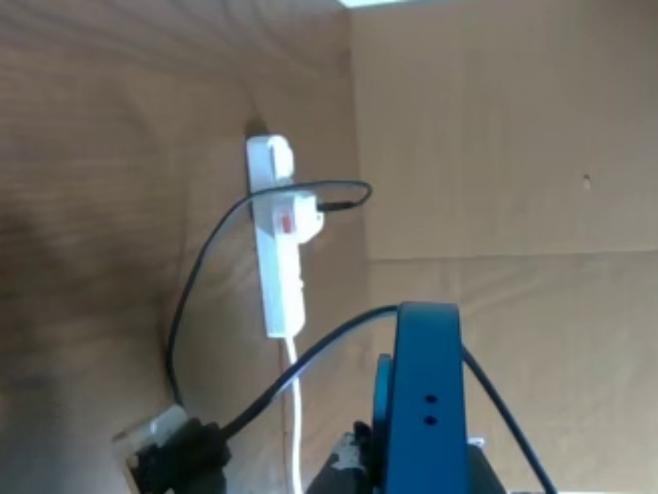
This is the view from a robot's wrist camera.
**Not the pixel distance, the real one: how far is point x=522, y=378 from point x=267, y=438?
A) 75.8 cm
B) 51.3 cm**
B

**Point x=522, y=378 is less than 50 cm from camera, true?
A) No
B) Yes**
A

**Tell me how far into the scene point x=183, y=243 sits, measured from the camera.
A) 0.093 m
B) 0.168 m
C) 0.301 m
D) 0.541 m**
D

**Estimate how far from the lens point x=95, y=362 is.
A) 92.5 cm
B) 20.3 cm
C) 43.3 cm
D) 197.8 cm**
C

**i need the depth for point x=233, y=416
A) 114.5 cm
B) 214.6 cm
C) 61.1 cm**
C

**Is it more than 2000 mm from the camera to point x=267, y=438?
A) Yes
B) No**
B

